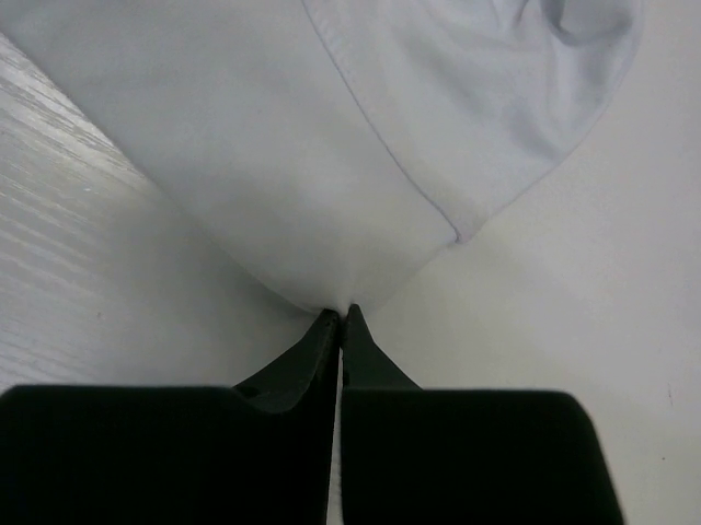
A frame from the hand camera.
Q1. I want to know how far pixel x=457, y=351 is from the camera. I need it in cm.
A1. roughly 18.2 cm

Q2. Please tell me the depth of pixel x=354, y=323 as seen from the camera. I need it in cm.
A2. roughly 12.2 cm

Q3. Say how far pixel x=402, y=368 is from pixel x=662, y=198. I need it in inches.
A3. roughly 6.6 in

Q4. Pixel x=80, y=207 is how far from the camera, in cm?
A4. roughly 12.2 cm

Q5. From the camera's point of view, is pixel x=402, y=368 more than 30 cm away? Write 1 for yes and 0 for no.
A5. 0

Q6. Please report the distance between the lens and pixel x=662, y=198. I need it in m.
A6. roughly 0.223 m

